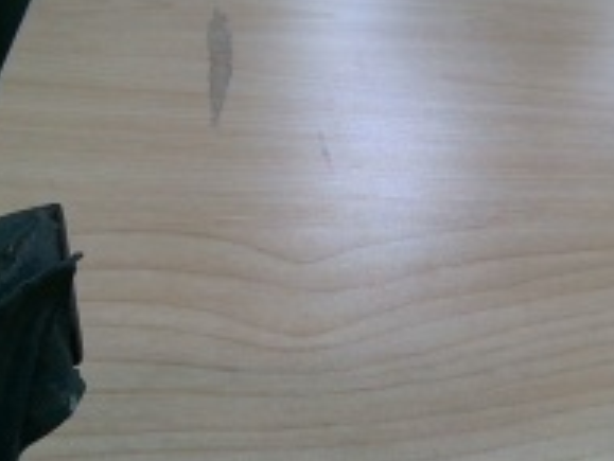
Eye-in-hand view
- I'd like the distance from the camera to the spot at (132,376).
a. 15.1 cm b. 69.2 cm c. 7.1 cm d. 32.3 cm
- a
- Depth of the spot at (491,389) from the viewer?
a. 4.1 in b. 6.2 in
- b
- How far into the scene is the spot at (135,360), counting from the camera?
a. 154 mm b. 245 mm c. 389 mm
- a
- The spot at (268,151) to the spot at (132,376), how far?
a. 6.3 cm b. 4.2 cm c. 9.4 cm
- c
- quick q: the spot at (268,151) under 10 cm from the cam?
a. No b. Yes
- a
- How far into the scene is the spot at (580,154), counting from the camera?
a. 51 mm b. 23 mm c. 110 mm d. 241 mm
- d
